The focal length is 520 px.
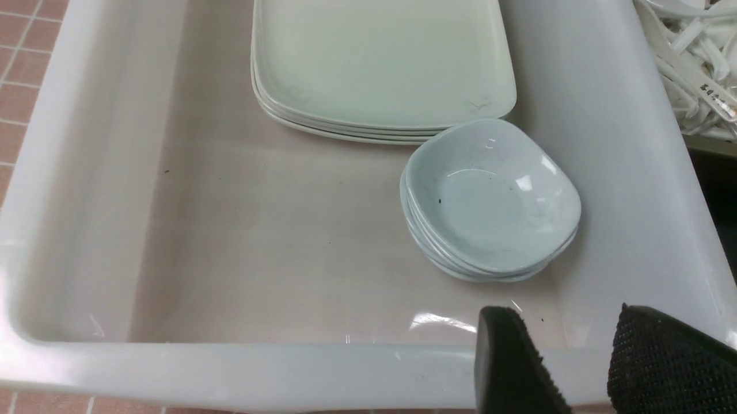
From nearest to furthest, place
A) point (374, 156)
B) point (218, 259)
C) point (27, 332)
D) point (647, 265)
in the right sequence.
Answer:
point (27, 332), point (647, 265), point (218, 259), point (374, 156)

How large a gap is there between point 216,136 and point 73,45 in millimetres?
158

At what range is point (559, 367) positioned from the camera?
10.57 inches

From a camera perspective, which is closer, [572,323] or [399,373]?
[399,373]

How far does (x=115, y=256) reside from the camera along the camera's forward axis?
1.147 feet

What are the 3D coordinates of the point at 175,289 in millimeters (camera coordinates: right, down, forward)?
(-147, 58, 394)

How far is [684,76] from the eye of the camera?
1.650 ft

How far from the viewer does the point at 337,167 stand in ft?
1.519

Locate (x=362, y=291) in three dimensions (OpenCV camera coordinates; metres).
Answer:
(-0.007, 0.063, 0.415)

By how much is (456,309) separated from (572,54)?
0.786ft

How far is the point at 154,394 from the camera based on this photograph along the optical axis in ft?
0.753

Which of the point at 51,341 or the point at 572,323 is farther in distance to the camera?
the point at 572,323

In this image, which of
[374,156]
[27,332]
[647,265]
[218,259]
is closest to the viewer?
[27,332]

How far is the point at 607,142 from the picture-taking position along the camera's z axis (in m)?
0.399

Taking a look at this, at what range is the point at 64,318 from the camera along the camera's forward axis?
0.919ft

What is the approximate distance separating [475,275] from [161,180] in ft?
0.871

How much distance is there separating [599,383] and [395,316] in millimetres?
171

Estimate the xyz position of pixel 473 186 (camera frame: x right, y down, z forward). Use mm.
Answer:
(88, -23, 444)

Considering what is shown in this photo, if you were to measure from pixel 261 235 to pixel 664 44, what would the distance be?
0.430m

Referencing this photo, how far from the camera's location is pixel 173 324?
1.255ft

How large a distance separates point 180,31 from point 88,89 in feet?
0.695

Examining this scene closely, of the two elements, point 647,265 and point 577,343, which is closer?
point 647,265

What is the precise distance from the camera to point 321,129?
0.448 meters
